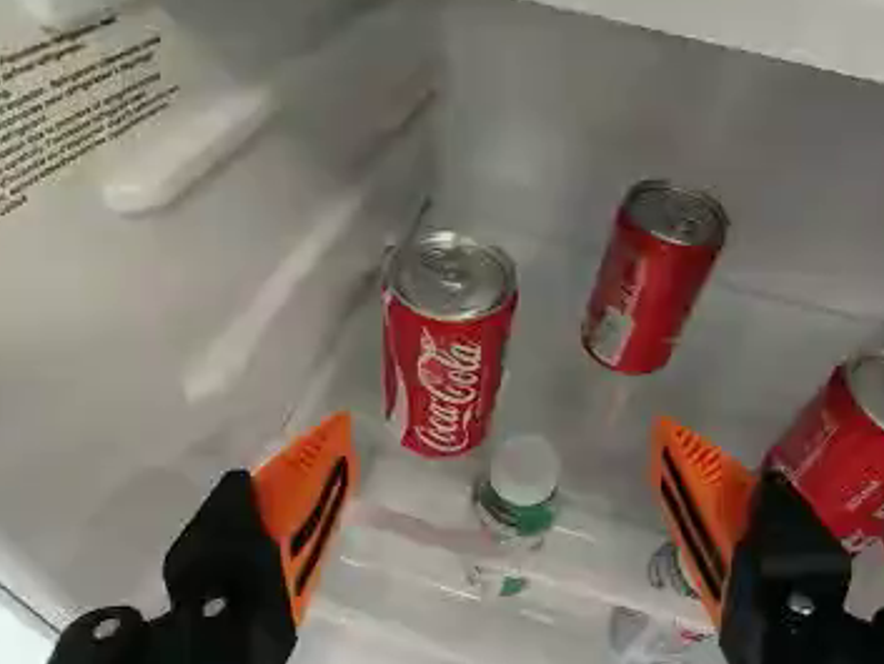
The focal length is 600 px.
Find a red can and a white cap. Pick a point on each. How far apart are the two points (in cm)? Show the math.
Red can: pixel (444, 362), depth: about 25.0 cm
White cap: pixel (517, 477), depth: about 34.5 cm
Offset in the image plane: about 7.8 cm
Depth offset = 34.5 - 25.0 = 9.5 cm
Distance = sqrt(offset in the image plane^2 + depth offset^2) = sqrt(7.8^2 + 9.5^2) = 12.3 cm
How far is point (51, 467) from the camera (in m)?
0.17
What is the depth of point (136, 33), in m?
0.15
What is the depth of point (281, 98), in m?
0.22
